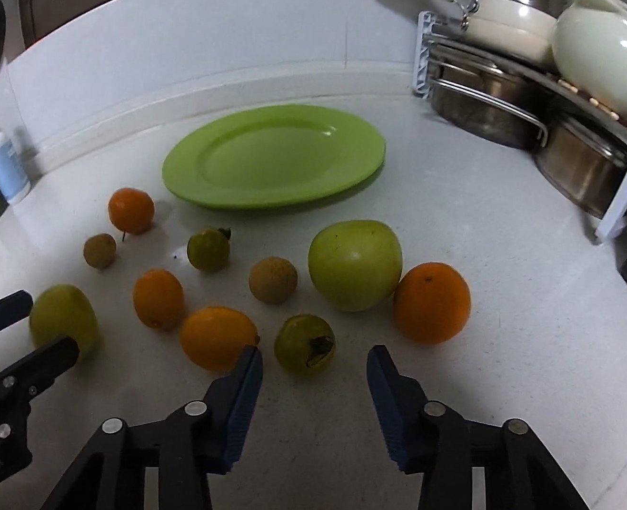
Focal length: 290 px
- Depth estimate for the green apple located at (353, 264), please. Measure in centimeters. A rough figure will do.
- 13 cm.
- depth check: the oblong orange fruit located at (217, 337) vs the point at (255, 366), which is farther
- The oblong orange fruit located at (217, 337).
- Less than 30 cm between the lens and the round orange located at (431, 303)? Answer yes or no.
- Yes.
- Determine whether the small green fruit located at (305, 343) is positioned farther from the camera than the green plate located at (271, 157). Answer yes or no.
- No.
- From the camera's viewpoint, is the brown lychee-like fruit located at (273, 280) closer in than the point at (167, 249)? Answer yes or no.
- Yes.
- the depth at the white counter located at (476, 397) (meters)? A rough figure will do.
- 0.12 m.
